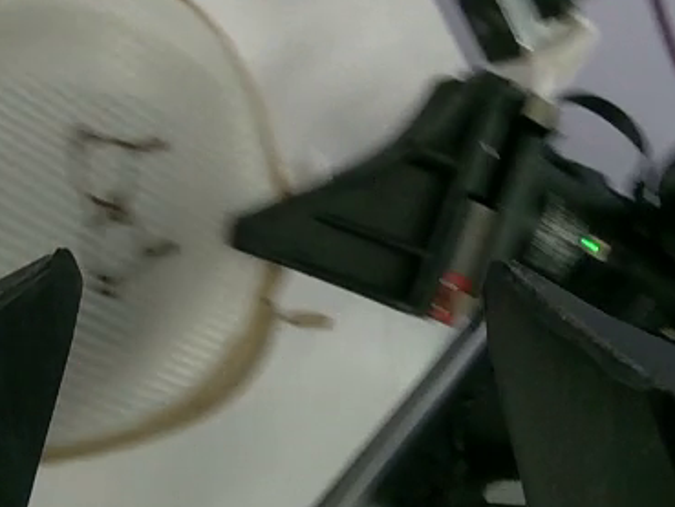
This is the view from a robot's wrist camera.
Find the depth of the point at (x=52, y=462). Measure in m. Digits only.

0.342

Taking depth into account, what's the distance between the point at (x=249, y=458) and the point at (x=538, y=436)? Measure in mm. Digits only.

327

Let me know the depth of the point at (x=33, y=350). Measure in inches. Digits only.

5.0

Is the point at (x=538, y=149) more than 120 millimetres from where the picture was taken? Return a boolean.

True

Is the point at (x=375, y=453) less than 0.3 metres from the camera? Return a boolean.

False

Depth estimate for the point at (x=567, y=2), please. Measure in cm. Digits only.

29.5

